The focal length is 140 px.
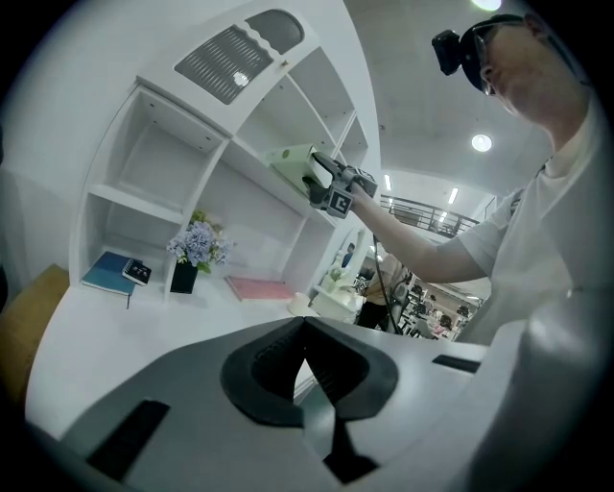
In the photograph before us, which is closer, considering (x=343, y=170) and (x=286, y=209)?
(x=343, y=170)

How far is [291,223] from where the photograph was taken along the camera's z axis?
900 millimetres

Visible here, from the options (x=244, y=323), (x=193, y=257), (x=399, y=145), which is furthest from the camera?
(x=399, y=145)

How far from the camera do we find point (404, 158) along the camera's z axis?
11.331 feet

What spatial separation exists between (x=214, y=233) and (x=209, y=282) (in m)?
0.340

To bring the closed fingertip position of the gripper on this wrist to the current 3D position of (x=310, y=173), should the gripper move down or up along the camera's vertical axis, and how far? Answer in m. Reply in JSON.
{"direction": "up", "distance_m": 0.255}

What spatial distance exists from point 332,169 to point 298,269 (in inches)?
27.11

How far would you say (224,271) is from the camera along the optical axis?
26.01 inches

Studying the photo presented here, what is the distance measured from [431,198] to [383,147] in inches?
83.59

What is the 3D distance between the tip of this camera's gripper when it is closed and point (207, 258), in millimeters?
336

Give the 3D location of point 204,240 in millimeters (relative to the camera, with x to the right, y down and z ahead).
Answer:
(-240, -14, 304)

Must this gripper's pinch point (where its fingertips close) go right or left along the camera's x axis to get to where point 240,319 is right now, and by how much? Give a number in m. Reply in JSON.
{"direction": "left", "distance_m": 0.235}

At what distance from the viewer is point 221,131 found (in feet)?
0.896

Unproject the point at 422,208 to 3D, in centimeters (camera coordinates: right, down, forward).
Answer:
(338.0, -111.7, 347.4)

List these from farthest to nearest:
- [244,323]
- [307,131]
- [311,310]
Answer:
[311,310] → [307,131] → [244,323]

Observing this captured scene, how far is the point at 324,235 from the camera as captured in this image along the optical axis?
34.33 inches

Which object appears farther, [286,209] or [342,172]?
[286,209]

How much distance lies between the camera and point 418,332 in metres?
1.863

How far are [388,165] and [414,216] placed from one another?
68.79 inches

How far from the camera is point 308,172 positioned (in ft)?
1.229

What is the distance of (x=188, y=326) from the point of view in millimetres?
294

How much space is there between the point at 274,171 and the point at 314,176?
147 mm

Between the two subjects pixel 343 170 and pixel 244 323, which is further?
pixel 244 323

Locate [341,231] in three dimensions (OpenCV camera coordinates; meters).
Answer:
(0.343, -0.151, 1.388)

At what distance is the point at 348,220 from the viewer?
4.702ft

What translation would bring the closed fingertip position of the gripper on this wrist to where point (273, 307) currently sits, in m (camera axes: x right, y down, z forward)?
(-0.159, 0.232, 0.537)

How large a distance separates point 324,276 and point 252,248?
35.92 inches
